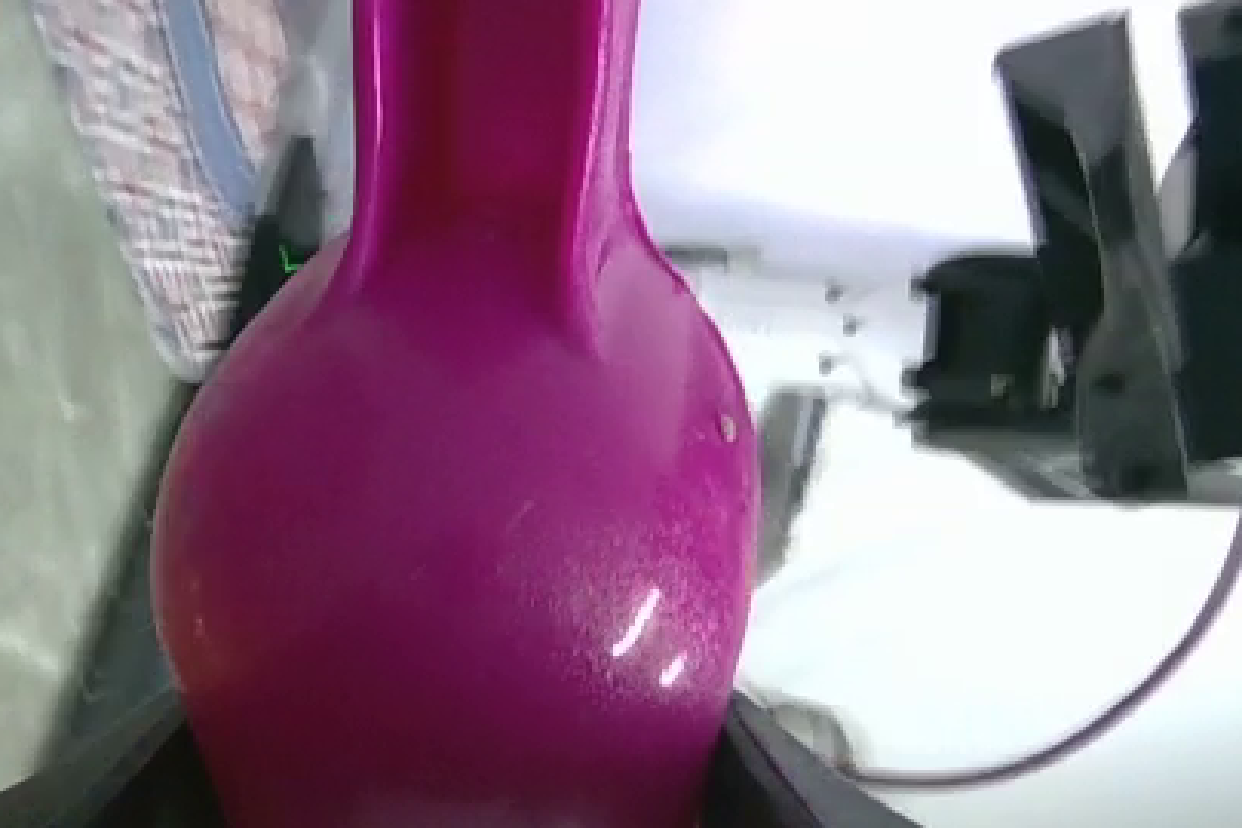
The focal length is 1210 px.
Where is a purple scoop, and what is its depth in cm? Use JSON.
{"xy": [458, 513], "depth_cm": 9.6}
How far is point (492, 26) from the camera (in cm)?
9.0
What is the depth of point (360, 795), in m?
0.109
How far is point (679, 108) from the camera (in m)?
0.848
